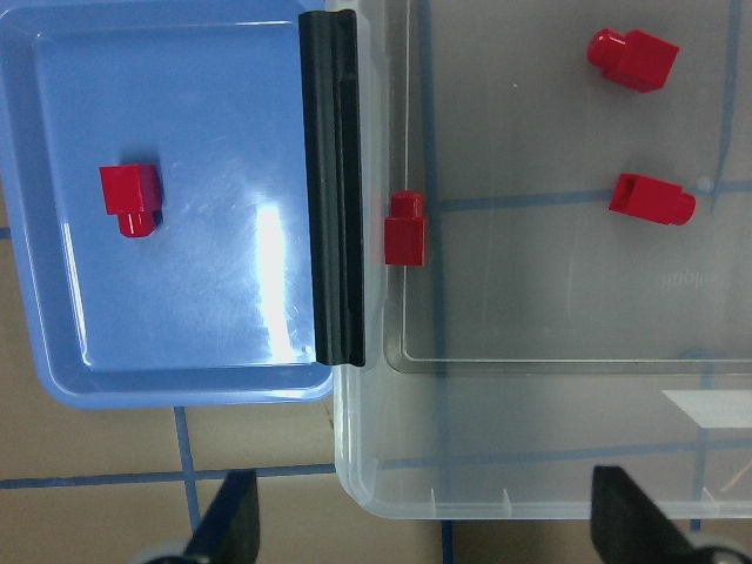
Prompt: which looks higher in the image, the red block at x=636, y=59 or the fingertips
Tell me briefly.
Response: The red block at x=636, y=59 is higher in the image.

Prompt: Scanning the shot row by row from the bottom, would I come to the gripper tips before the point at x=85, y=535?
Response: No.

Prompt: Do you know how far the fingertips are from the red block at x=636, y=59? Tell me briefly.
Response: About 14.6 inches.

